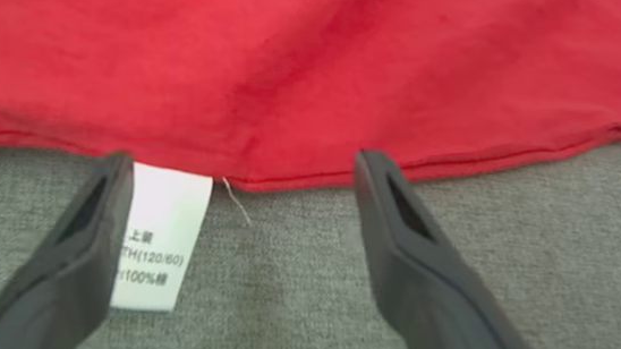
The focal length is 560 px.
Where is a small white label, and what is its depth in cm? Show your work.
Position in the image: (169, 193)
Endpoints: (150, 310), (174, 170)
Size in the image = sqrt((174 - 150)^2 + (310 - 170)^2) = 142 px
Actual size ≈ 3.0 cm
Distance from the camera = focal length * actual size / size in the image = 560 * 3.0 / 142 = 11.8 cm
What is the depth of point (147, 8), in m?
0.15
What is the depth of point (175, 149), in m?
0.13
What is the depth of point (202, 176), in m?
0.13
